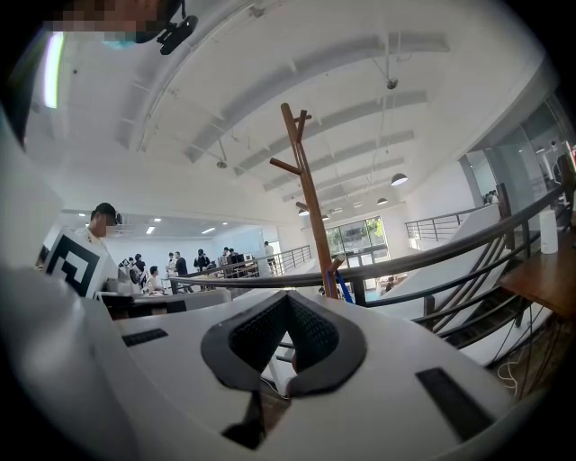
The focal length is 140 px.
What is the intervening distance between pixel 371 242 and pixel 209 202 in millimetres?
6666

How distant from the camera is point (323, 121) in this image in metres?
2.783

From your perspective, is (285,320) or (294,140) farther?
(294,140)

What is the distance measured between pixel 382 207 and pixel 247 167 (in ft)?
18.712

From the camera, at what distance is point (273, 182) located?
5075mm

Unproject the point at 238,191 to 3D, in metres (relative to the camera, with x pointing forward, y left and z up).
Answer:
(4.447, 1.682, 1.233)

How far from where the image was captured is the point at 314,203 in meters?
0.348

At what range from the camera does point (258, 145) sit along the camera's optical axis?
126.62 inches

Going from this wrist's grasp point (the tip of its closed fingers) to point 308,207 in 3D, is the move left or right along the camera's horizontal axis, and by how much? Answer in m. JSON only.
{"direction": "right", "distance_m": 0.062}

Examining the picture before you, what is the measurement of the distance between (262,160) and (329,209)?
4.249 m

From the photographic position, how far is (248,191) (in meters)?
4.804

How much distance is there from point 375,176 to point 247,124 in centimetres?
520.1

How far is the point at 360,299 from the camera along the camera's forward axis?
27.37 inches

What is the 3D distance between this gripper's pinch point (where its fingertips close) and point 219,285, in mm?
1555

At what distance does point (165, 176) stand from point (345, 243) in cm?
731.0

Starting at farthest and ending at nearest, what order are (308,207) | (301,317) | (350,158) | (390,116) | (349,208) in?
(349,208)
(350,158)
(390,116)
(308,207)
(301,317)

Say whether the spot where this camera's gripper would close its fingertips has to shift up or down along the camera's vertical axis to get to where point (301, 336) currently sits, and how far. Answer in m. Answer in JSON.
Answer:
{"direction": "down", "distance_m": 0.024}

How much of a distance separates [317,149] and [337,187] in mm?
2617

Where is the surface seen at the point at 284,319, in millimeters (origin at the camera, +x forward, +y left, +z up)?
(94, 2, -71)

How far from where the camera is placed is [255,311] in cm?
7.3

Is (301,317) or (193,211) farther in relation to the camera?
(193,211)

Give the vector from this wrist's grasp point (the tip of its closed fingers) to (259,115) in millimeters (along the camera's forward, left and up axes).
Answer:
(2254, 568, 2383)

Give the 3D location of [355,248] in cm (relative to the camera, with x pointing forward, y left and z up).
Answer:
(618.6, -328.0, -104.6)

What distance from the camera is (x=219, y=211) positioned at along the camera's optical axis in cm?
394.7

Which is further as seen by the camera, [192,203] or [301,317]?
[192,203]

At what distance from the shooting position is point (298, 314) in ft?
0.277

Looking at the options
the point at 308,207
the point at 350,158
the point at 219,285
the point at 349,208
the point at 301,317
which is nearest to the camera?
the point at 301,317
